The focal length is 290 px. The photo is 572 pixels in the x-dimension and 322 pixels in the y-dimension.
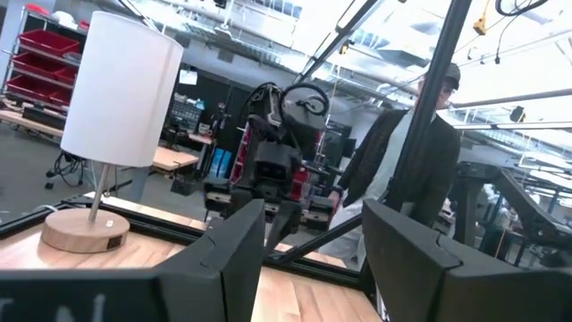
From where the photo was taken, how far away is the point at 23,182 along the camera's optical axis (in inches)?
101.01

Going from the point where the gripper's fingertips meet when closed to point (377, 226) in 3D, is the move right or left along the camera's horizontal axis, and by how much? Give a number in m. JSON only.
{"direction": "right", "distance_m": 0.018}

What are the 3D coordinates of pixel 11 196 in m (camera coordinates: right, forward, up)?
(-2.180, 2.255, -0.256)

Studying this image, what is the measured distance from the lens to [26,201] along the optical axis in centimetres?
225.8

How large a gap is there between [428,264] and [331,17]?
15.082ft

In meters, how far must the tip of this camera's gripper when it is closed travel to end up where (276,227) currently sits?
0.268

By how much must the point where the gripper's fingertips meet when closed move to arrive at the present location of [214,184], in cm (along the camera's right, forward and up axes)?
(-11.0, 28.3, -0.9)

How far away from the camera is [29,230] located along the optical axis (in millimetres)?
524

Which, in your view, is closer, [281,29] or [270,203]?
[270,203]

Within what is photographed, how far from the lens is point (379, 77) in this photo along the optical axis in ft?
15.775

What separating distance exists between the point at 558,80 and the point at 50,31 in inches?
247.52

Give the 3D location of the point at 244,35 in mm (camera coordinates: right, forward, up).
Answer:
(-727, 4777, 2125)

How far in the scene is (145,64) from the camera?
501 millimetres

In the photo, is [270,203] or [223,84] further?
[223,84]

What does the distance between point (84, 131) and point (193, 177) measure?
1.780m

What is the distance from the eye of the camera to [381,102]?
494.5cm

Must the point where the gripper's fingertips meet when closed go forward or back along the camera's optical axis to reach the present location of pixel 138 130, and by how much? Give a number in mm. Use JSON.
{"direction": "forward", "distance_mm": 411}

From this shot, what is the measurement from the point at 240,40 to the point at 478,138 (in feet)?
14.072

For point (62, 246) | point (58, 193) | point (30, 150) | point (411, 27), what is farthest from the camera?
point (411, 27)

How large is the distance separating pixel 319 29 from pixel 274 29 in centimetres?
71.8

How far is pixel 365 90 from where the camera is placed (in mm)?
4918

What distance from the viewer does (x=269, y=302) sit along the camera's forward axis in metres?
0.542

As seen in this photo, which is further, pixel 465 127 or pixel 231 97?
pixel 465 127

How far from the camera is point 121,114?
19.69 inches

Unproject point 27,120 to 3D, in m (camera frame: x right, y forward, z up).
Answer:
(-1.566, 1.718, 0.260)

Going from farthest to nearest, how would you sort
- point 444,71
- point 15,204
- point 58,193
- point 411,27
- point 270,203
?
point 411,27 → point 58,193 → point 15,204 → point 444,71 → point 270,203

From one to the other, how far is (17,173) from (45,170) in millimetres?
296
